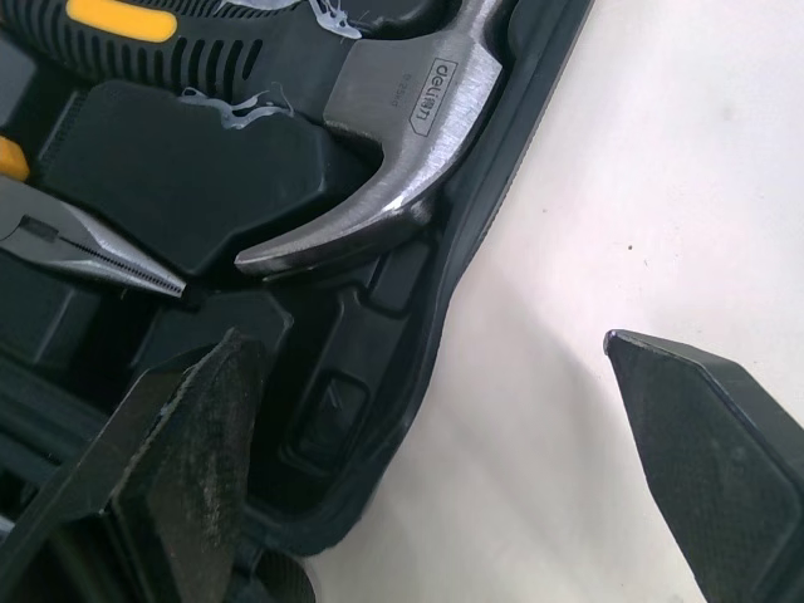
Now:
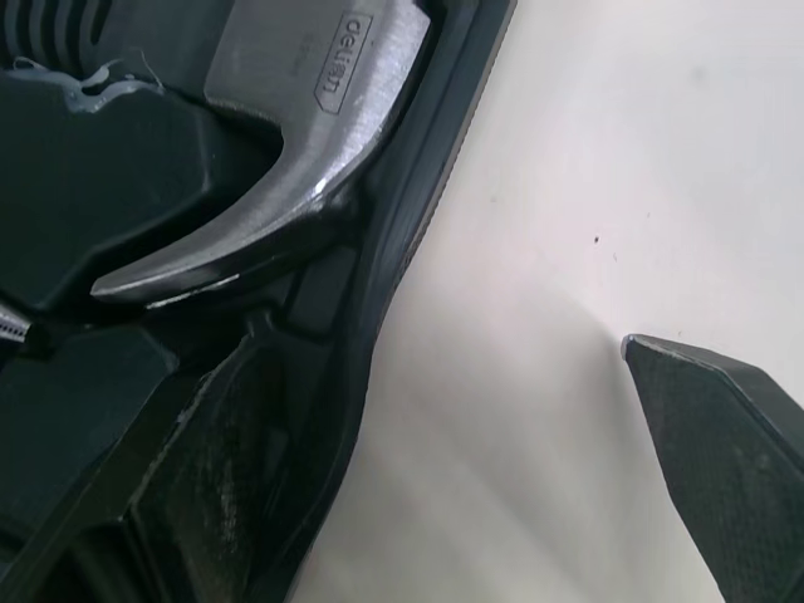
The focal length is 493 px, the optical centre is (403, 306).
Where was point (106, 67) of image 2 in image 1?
[256, 96]
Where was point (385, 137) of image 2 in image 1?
[462, 155]
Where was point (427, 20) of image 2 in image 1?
[500, 66]
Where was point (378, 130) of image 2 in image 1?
[457, 149]
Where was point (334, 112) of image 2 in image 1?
[424, 134]
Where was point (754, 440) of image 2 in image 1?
on the gripper
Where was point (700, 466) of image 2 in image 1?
on the gripper
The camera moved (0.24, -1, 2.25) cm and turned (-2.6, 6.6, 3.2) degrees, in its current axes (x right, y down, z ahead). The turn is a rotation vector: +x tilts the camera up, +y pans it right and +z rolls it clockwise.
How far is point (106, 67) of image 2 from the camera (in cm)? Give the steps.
Same point in image 1: (256, 96)
Lens distortion: small
Corrected for the turn = (256, 96) rotated by (2.6, -6.6, -3.2) degrees = (175, 70)
Parallax in x = 175 − 106 = 69 px
Pixels from centre = 175 − 403 = -228 px
Depth = (focal length × move right − pixels from centre × move ahead) / parallax = (493 × 0.24 − (-228) × 2.25) / 69 = (118.32 − (-513)) / 69 = 631.32 / 69 = 9.1 cm
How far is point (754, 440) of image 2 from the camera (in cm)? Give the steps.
Same point in image 1: it moves with the camera, so can't triangulate
Depth by eye ≈ 6.2 cm
